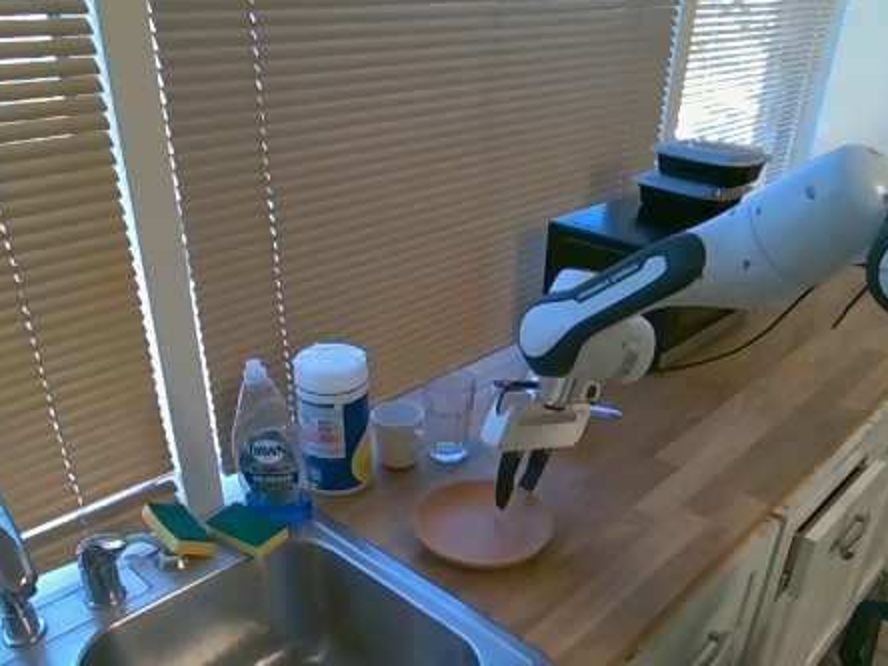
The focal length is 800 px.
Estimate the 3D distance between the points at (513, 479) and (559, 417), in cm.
10.9
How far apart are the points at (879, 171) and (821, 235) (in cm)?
6.7
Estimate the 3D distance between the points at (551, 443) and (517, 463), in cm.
6.4
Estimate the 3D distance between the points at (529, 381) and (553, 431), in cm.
9.3
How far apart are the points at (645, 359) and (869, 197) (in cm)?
31.9
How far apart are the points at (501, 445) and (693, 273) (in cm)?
34.5
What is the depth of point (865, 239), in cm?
73.0
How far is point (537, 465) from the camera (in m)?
1.16
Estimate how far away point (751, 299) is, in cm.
82.2
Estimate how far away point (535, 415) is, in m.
1.09
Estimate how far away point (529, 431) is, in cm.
109.1
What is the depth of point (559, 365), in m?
0.93
